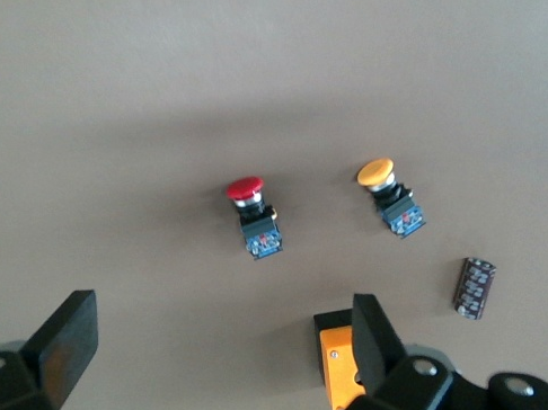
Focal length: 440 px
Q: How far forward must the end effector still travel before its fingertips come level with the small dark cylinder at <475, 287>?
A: It's 0.296 metres.
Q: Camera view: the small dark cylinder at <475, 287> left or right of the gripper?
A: Looks like right.
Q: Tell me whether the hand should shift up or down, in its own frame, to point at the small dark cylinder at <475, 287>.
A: The gripper should go down.
